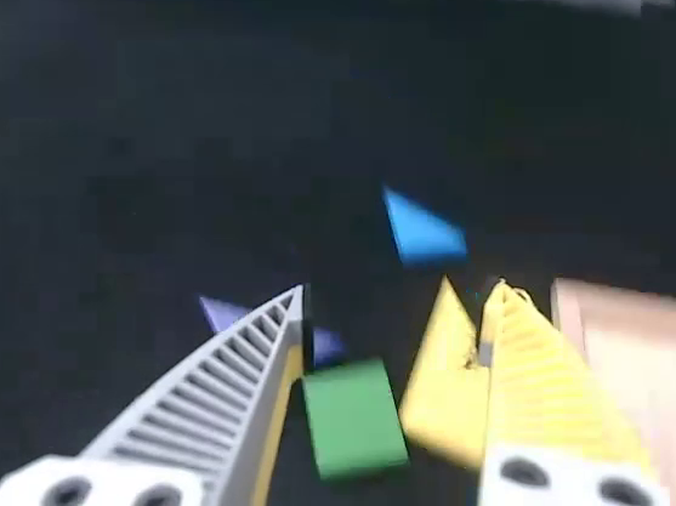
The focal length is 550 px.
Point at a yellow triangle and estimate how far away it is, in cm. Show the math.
Location: (447, 374)
Edge pixels: (439, 454), (454, 291)
Size in pixels = sqrt((454 - 439)^2 + (454 - 291)^2) = 164 px
Real size ≈ 7.8 cm
Distance from the camera = focal length * real size / size in pixels = 550 * 7.8 / 164 = 26.2 cm
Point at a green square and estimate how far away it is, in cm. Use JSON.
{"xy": [352, 419], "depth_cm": 22.5}
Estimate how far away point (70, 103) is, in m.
0.363
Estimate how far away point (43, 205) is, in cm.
30.6
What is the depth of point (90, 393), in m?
0.240
